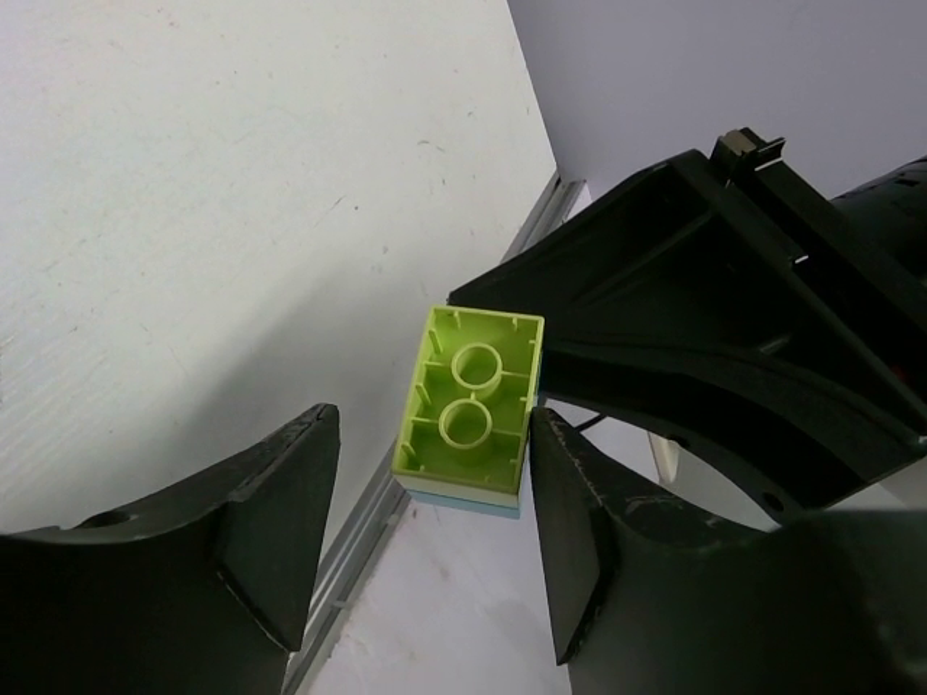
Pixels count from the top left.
Input: From the wrist camera view, is the yellow-green brick on the gripper's left side? Yes or no?
Output: No.
